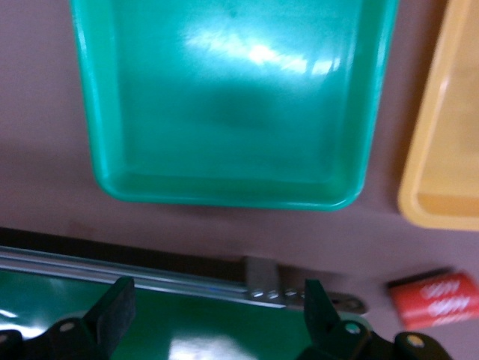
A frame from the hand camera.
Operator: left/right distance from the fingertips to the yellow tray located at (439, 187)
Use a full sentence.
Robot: In the left-right direction, the yellow tray located at (439, 187) is displaced from the claw by 21 centimeters right.
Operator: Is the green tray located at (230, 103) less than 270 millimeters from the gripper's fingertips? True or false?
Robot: True
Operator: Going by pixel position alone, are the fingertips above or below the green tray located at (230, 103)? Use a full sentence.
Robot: In the photo, the fingertips are below the green tray located at (230, 103).
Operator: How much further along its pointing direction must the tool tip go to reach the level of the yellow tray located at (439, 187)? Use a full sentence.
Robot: Only counting the approach direction, the yellow tray located at (439, 187) is forward of the fingertip plane by 13 centimeters.
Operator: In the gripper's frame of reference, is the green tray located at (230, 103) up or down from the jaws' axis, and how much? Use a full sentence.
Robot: For the arm to point straight at the green tray located at (230, 103), its up/down shift in the gripper's own frame is 12 centimeters up.
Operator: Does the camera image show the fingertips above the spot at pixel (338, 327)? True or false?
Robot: True.
